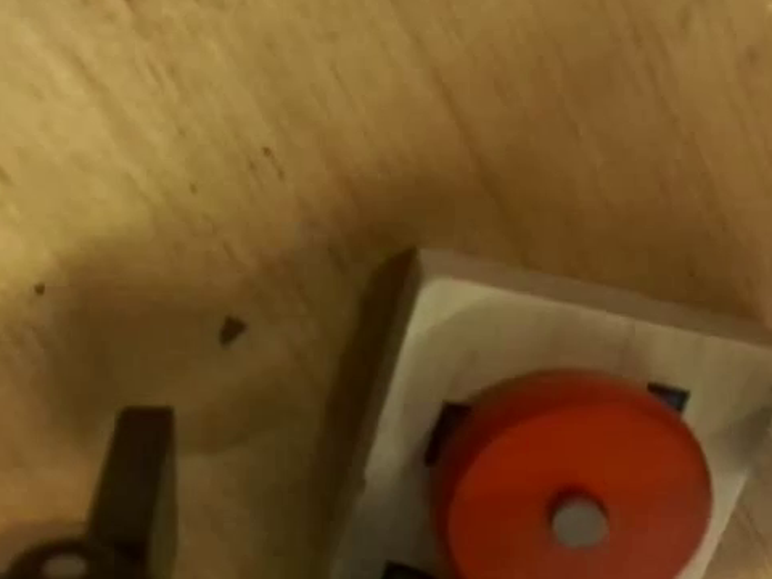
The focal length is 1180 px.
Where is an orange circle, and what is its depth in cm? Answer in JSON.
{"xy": [565, 436], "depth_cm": 15.3}
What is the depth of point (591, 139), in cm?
16.0
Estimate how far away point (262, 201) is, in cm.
16.4
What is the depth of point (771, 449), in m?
0.18
